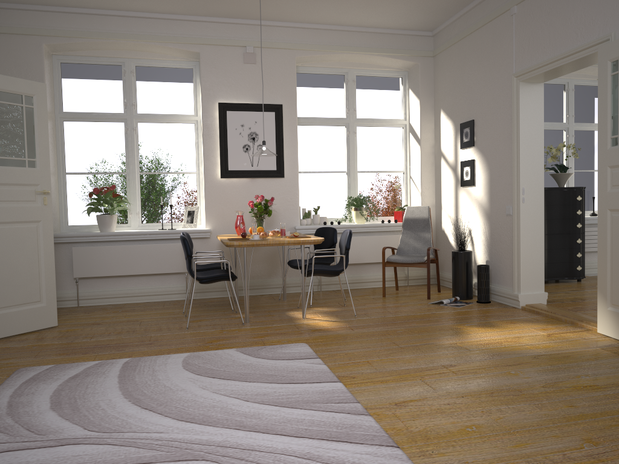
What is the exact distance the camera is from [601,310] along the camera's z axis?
13.4 ft

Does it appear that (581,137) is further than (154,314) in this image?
Yes

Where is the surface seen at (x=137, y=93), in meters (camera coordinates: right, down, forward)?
(-2.28, -1.64, 6.32)

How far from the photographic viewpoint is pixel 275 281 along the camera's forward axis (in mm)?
6401

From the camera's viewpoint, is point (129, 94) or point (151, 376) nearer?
point (151, 376)

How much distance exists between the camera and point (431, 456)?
7.19 feet

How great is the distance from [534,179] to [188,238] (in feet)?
11.6

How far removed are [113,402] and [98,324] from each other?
228 cm

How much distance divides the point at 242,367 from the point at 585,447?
80.0 inches

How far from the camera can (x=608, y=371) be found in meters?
3.23

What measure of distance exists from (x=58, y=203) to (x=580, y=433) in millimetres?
5746

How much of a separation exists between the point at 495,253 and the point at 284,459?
3.98 meters

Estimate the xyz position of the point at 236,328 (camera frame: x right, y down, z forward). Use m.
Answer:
(-0.81, 0.83, 4.60)

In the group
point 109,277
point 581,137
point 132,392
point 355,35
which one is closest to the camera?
point 132,392

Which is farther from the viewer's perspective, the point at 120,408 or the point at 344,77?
the point at 344,77

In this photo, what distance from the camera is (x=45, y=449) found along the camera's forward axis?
7.59 feet

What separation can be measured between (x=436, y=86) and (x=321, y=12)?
1755 millimetres

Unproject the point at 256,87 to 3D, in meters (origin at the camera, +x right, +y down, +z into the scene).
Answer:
(-0.87, -1.70, 6.27)

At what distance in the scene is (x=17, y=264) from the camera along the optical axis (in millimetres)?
4513

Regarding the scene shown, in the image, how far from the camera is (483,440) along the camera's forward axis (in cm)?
233

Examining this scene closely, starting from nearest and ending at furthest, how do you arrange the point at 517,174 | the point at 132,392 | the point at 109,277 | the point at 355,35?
the point at 132,392 → the point at 517,174 → the point at 109,277 → the point at 355,35

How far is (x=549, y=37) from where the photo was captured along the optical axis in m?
4.66

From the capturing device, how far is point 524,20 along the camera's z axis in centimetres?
499
